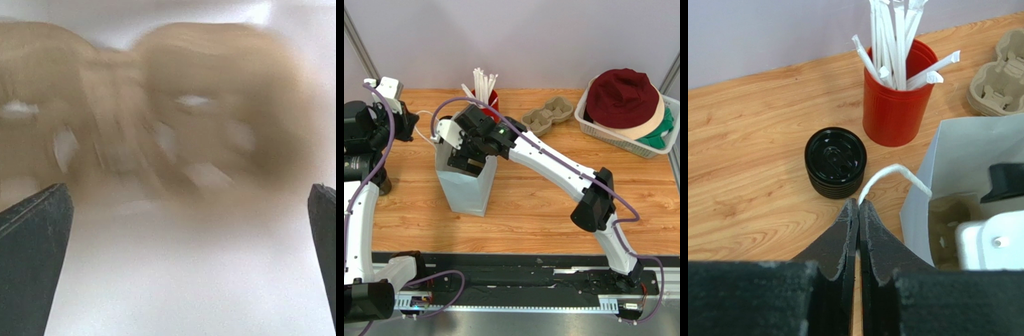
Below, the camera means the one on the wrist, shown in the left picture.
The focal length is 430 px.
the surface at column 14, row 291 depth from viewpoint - 0.11m
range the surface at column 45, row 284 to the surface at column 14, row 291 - 0.02m
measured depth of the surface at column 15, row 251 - 0.11m
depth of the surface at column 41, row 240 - 0.12m
